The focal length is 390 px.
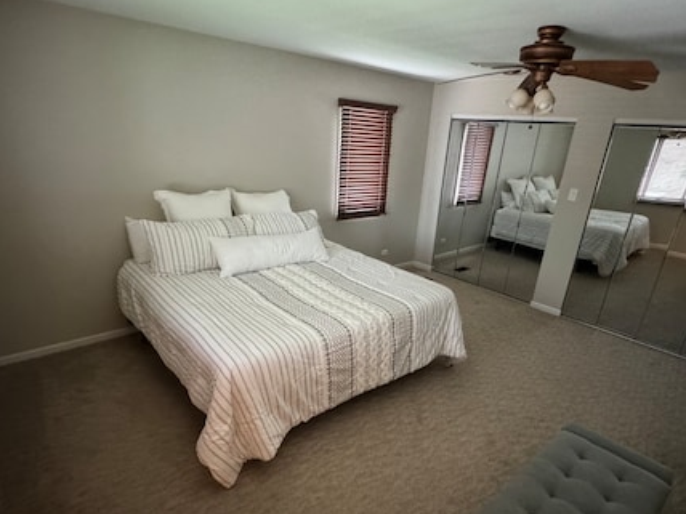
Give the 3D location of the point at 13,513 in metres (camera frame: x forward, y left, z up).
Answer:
(1.59, 1.39, -1.09)

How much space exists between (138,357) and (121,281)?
58 centimetres

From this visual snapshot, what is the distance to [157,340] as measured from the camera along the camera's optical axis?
7.90 feet

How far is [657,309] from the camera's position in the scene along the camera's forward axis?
3391 mm

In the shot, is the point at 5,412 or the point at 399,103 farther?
the point at 399,103

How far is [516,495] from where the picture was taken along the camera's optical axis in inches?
50.4

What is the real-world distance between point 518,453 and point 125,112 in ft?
10.8

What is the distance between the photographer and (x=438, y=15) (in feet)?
7.31

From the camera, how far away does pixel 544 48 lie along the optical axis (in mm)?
2083

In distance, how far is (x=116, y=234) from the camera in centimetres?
298

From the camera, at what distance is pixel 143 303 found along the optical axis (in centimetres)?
259

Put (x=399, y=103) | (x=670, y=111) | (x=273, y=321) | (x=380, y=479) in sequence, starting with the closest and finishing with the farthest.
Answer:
(x=380, y=479) → (x=273, y=321) → (x=670, y=111) → (x=399, y=103)

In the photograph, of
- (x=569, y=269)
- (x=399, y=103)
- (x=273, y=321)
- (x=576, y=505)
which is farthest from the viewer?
(x=399, y=103)

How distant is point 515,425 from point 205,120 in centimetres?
309

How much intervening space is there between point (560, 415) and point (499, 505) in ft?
4.52

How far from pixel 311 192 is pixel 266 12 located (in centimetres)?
175

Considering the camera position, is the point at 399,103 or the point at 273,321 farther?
the point at 399,103

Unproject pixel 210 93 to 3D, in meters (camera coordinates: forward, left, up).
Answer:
(3.20, 0.99, 1.20)

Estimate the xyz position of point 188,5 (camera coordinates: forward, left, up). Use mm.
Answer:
(2420, 856, 1376)

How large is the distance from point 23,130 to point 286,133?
72.5 inches

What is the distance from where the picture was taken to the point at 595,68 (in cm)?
195

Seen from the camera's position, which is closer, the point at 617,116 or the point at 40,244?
the point at 40,244

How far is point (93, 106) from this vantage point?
109 inches
